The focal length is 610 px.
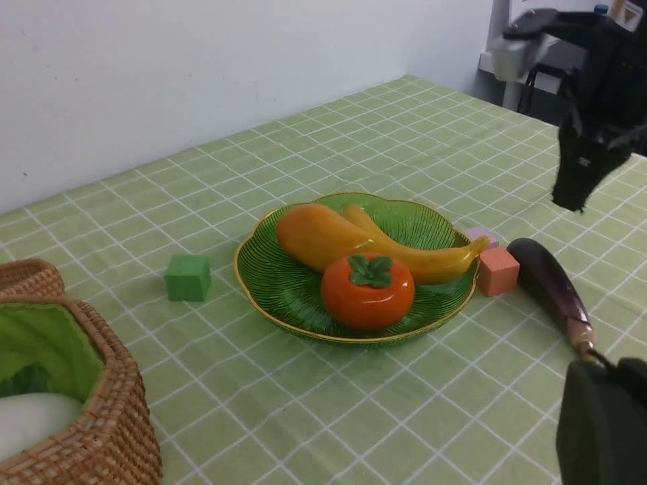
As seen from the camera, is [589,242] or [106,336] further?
[589,242]

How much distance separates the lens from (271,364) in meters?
0.528

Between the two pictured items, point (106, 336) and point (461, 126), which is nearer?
point (106, 336)

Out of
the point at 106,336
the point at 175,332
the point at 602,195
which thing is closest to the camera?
the point at 106,336

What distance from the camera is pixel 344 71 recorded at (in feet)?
3.143

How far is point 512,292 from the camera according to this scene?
0.603 metres

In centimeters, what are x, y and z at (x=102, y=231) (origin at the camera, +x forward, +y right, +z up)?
(69.2, -24.1, 1.2)

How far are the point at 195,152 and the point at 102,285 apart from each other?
0.925 feet

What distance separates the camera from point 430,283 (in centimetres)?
58.1

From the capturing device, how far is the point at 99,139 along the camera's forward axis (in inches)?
30.03

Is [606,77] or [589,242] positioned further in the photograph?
[589,242]

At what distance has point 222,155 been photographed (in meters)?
0.834

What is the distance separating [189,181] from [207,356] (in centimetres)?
30.8

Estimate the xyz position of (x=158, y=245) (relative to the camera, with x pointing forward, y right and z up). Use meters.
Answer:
(0.670, -0.176, -0.003)

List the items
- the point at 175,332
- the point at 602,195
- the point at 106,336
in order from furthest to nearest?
the point at 602,195, the point at 175,332, the point at 106,336

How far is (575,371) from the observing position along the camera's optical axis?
106 mm

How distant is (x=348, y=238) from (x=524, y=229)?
0.237 m

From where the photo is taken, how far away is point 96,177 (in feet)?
2.581

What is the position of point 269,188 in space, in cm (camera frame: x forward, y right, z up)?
(76.5, -6.6, 6.8)

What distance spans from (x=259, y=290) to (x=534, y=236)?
31.9 cm

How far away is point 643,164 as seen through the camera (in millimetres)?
830

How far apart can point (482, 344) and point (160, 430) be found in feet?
0.923

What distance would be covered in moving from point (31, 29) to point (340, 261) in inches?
15.82
